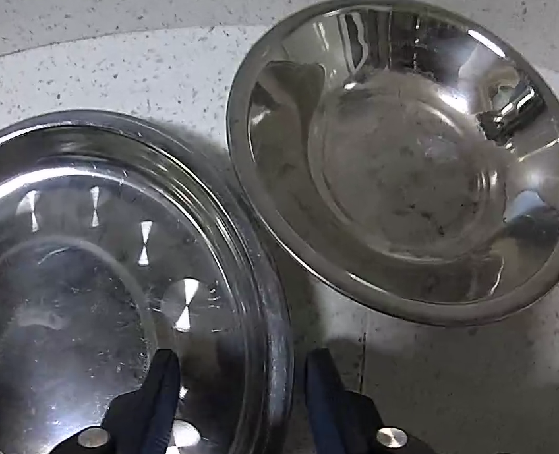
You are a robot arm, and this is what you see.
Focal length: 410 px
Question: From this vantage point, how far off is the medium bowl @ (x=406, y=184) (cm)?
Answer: 14.8 centimeters.

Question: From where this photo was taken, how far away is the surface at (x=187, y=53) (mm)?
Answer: 175 millimeters.

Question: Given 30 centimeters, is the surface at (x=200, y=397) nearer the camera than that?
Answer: Yes.

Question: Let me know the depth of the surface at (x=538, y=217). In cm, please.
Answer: 12.5 centimeters.

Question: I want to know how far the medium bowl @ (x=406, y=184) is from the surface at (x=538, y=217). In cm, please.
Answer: 5.3 centimeters.

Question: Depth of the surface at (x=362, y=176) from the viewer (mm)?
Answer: 149 millimeters.

